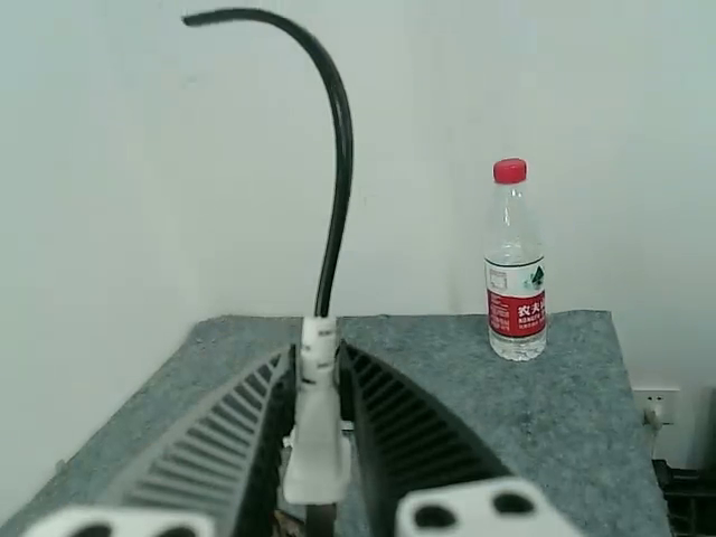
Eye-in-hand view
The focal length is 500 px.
Seen from the camera, the surface at [410, 234] lies at a depth of 27 inches.
From where the picture was taken, the surface at [374, 22] is about 22 inches away.
Looking through the camera, the surface at [166, 48] is about 25 inches away.
